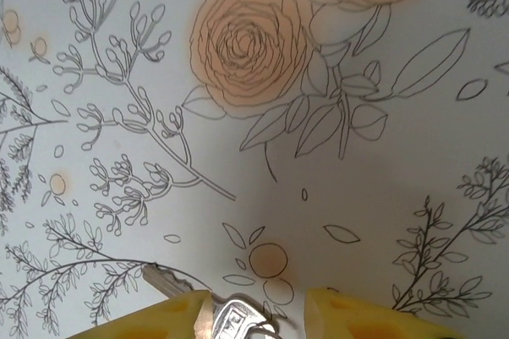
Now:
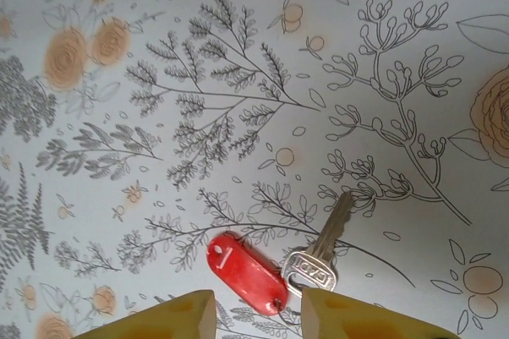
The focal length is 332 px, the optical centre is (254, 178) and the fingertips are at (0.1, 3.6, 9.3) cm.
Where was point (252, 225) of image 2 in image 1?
[57, 269]
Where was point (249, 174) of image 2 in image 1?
[37, 215]
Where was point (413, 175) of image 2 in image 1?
[167, 161]
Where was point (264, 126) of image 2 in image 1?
[30, 157]
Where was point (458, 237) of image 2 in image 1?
[230, 218]
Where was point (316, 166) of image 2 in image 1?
[85, 185]
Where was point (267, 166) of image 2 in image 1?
[47, 200]
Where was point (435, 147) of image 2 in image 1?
[175, 120]
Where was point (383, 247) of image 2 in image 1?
[169, 254]
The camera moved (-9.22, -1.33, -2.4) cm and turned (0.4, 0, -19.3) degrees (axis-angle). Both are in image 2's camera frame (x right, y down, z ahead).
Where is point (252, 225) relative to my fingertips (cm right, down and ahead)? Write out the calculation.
In image 1: (57, 269)
Lens distortion: small
Corrected for the turn = (57, 269) rotated by (-0.4, 0, 19.3) degrees = (37, 201)
Shift in x = 37 - 252 = -215 px
Pixels from centre = 37 - 254 = -217 px
Depth = (focal length * move right - pixels from centre * move ahead) / shift = (332 * (-9.22) - (-217) * (-2.4)) / (-215) = (-3061.04 - 520.8) / (-215) = -3581.84 / (-215) = 16.7 cm
Right of the camera = (x - centre x) * depth / focal length = (252 - 254) * 16.7 / 332 = -0.1 cm
Down from the camera = (y - centre y) * depth / focal length = (225 - 178) * 16.7 / 332 = 2.4 cm
From the fingertips = (right, down, depth) - fingertips = (-0.1, 2.4, 16.7) - (0.1, 3.6, 9.3) = (-0.2, -1.2, 7.4) cm
Would closing now pinch that exact spot? no
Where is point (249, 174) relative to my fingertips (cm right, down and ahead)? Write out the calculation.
In image 1: (37, 215)
Lens distortion: small
Corrected for the turn = (37, 215) rotated by (-0.4, 0, 19.3) degrees = (37, 143)
Shift in x = 37 - 249 = -212 px
Pixels from centre = 37 - 254 = -217 px
Depth = (focal length * move right - pixels from centre * move ahead) / shift = (332 * (-9.22) - (-217) * (-2.4)) / (-212) = (-3061.04 - 520.8) / (-212) = -3581.84 / (-212) = 16.9 cm
Right of the camera = (x - centre x) * depth / focal length = (249 - 254) * 16.9 / 332 = -0.3 cm
Down from the camera = (y - centre y) * depth / focal length = (174 - 178) * 16.9 / 332 = -0.2 cm
From the fingertips = (right, down, depth) - fingertips = (-0.3, -0.2, 16.9) - (0.1, 3.6, 9.3) = (-0.4, -3.8, 7.6) cm
Would closing now pinch that exact spot? no
